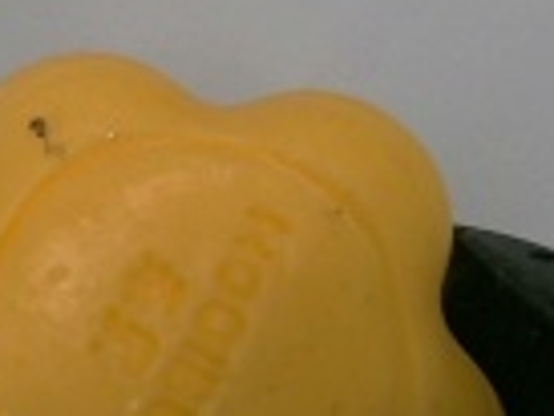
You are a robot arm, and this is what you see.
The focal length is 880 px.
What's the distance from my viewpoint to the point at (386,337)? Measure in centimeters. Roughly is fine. 7 centimeters
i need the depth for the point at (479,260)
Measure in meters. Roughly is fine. 0.09 meters
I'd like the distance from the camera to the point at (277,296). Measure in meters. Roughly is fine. 0.07 meters
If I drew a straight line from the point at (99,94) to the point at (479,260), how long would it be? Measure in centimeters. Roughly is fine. 4 centimeters
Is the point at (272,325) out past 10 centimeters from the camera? no
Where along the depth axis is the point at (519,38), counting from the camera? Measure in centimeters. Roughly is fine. 14 centimeters
